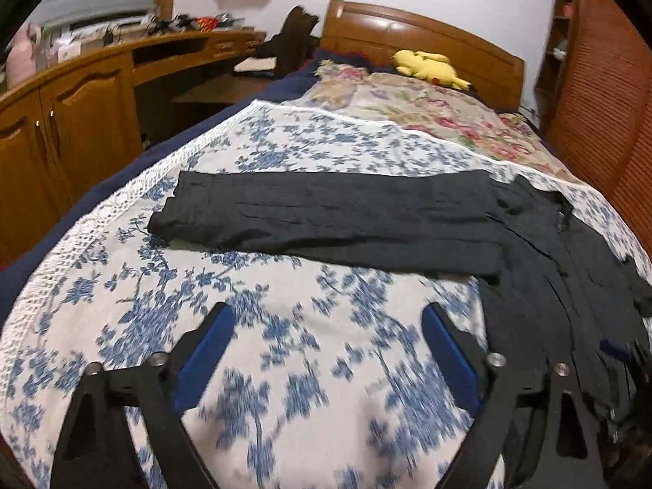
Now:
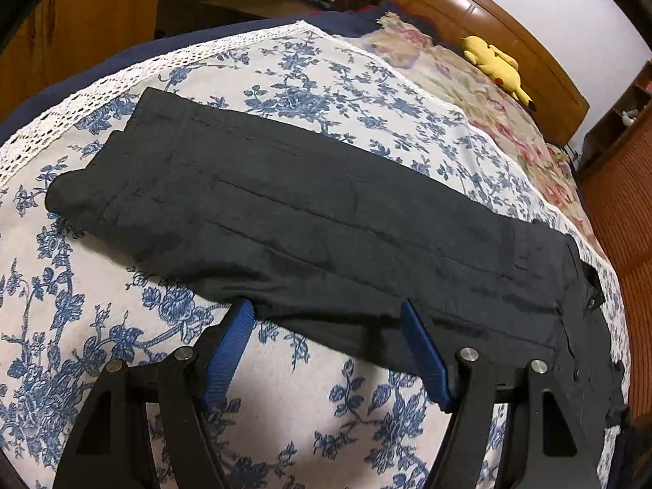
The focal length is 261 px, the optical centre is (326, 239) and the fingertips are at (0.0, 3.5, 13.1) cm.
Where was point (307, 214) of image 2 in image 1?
[285, 207]
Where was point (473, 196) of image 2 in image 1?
[400, 174]
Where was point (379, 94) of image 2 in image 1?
[322, 136]
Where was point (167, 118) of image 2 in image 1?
[198, 184]
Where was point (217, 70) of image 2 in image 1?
[213, 154]
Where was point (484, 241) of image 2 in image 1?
[404, 193]
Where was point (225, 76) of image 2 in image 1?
[219, 156]
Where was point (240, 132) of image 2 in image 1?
[241, 184]
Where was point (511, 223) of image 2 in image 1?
[429, 179]
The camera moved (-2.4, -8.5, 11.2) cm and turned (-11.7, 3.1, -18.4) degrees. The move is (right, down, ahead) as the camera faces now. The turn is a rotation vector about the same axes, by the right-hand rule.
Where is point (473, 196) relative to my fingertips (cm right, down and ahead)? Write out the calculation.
Same point in image 1: (400, 174)
Lens distortion: too large to triangulate
Depth ≈ 22.9 cm
Right of the camera ≈ 14.8 cm
Down from the camera ≈ -4.3 cm
From the fingertips = (right, down, depth) - fingertips = (14.8, -4.3, 22.9) - (0.0, 3.5, 13.1) = (14.8, -7.8, 9.8) cm
Between the fingers? no
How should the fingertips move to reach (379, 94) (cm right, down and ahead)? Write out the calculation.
Same point in image 1: (322, 136)
Lens distortion: too large to triangulate
Depth ≈ 27.5 cm
Right of the camera ≈ 6.4 cm
Down from the camera ≈ -17.4 cm
From the fingertips = (right, down, depth) - fingertips = (6.4, -17.4, 27.5) - (0.0, 3.5, 13.1) = (6.4, -20.9, 14.4) cm
Between the fingers? no
